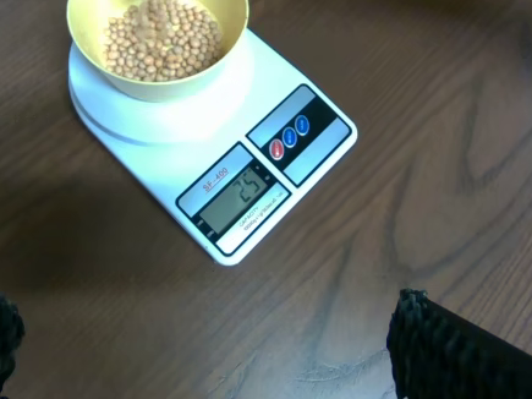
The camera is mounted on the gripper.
[INFO] the white digital scale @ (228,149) forward separation from the fingertips along the approach axis (mm): 203
[INFO] the white digital scale lateral side relative to the gripper: right
